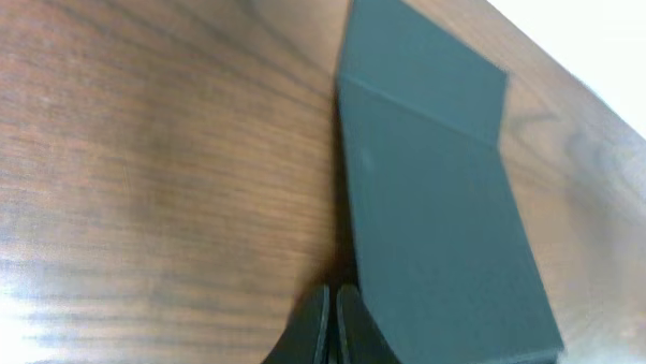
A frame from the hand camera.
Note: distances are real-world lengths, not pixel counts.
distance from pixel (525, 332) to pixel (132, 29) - 11.9 in
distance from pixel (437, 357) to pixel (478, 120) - 8.3 in
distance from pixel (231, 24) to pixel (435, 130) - 6.6 in
